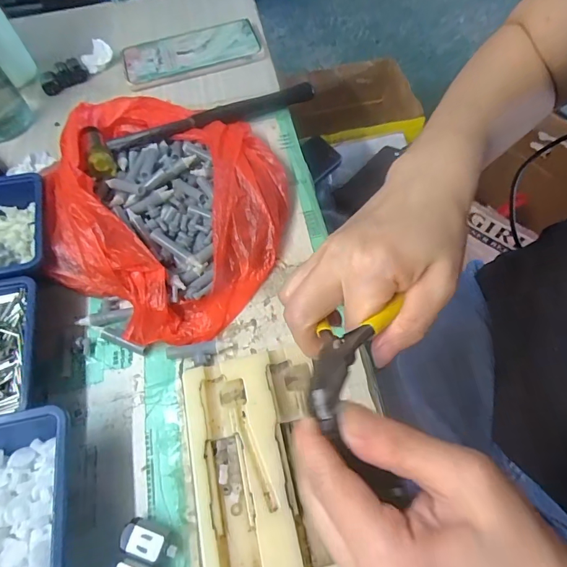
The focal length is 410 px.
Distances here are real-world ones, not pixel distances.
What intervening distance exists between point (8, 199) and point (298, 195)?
25.9 centimetres

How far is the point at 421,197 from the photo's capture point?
0.21 m

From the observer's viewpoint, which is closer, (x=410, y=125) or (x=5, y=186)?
(x=5, y=186)

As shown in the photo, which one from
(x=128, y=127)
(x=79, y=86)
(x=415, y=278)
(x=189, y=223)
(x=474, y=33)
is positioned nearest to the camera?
(x=415, y=278)

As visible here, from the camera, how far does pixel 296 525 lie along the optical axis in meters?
0.24

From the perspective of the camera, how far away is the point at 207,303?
320mm

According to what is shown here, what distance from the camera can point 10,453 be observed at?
0.26 meters

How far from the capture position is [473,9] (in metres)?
1.72

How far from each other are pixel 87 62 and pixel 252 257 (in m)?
0.35

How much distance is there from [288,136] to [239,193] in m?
0.11

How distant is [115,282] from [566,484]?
0.36m

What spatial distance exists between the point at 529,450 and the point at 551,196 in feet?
2.35

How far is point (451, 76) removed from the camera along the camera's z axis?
1635 mm

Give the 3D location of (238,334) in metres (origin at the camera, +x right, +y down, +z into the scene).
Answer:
(-0.035, 0.040, 0.314)

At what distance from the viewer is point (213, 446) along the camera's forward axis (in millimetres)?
264

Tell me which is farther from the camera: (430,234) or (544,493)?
(544,493)

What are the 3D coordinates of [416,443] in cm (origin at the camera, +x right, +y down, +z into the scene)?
(5.1, 6.1, 15.5)

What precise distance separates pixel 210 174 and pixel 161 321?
0.14 m

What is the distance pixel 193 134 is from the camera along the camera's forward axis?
0.39m

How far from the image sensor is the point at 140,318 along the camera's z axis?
305mm

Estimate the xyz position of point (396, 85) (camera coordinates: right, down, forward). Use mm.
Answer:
(249, -435, 892)

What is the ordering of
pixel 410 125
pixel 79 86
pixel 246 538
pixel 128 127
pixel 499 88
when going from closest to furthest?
pixel 246 538
pixel 499 88
pixel 128 127
pixel 79 86
pixel 410 125

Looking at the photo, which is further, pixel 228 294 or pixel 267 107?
pixel 267 107
